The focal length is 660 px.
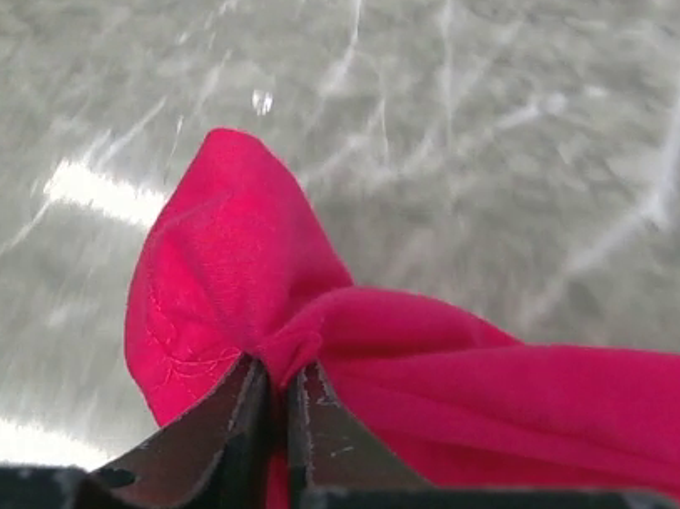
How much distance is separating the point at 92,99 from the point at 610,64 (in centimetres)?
18.5

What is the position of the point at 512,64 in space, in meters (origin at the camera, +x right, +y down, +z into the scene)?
(0.061, -0.068, 0.239)

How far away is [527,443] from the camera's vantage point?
206mm

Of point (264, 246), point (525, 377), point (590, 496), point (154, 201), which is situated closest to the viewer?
point (590, 496)

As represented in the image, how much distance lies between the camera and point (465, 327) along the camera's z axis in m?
0.21

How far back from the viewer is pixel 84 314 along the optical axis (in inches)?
8.67

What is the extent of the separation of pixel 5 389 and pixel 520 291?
0.18 m

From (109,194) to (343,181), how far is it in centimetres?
8.1

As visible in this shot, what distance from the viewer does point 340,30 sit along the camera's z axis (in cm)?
23.4

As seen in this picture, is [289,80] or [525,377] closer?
[525,377]

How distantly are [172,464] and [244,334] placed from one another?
0.07m

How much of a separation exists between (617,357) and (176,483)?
176mm

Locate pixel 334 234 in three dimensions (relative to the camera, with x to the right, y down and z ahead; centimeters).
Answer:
(-0.2, -0.7, 22.9)

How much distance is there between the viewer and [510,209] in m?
0.23

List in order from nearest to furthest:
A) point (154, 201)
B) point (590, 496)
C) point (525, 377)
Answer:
point (590, 496) → point (525, 377) → point (154, 201)

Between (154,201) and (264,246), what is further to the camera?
(154,201)

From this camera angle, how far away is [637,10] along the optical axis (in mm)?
244

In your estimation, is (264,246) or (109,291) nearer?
(264,246)

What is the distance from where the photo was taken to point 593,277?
0.24 metres

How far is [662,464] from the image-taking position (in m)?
0.21

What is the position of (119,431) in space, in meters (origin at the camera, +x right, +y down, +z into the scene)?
(-0.076, 0.061, 0.219)

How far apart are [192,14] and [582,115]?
0.469 feet

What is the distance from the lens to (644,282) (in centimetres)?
23.8
